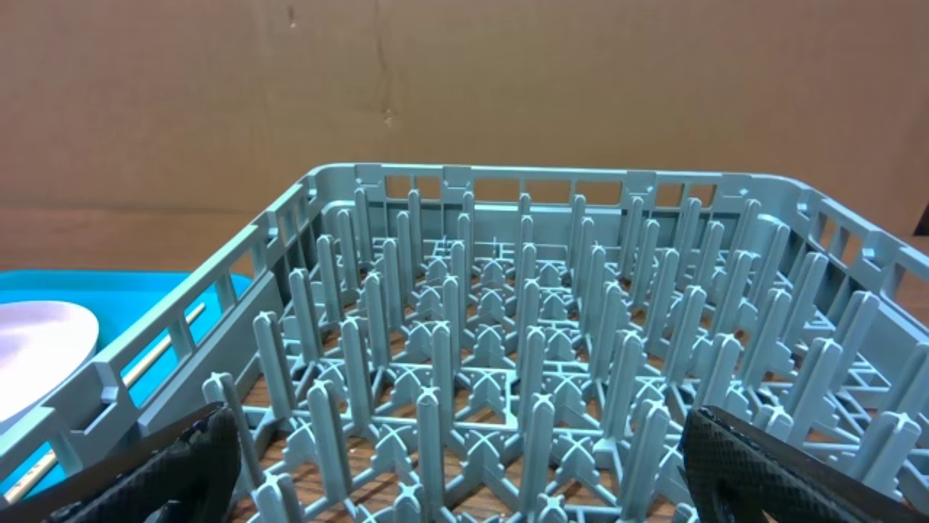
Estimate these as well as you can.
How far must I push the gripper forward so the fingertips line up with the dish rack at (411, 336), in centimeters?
24.6
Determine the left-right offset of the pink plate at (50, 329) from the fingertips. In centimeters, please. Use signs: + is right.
-34.1
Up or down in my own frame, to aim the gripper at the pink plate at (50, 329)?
down
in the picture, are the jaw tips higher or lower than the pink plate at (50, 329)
lower
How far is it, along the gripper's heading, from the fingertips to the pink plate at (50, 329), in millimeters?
253
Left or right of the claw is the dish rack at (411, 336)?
left
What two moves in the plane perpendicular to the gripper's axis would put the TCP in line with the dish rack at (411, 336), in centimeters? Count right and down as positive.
-4.1, 14.1
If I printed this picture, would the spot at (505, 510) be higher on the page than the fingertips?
no
